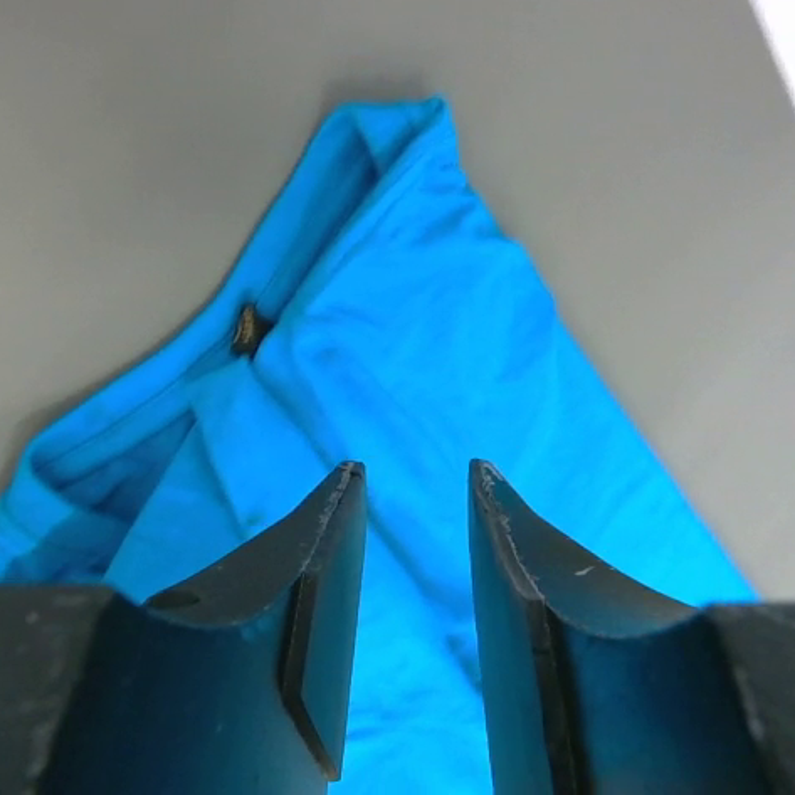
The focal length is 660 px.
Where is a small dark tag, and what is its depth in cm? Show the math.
Location: (247, 330)
Endpoints: (242, 357), (258, 311)
Apparent size = √((258 - 242)² + (357 - 311)²) = 49 px
Real size ≈ 1.7 cm
Distance = focal length × real size / apparent size = 660 × 1.7 / 49 = 22.9 cm
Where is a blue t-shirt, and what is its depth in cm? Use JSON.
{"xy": [419, 375], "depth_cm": 25.1}
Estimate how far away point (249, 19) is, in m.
0.209
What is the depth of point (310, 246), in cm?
22.6
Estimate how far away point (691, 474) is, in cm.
34.4
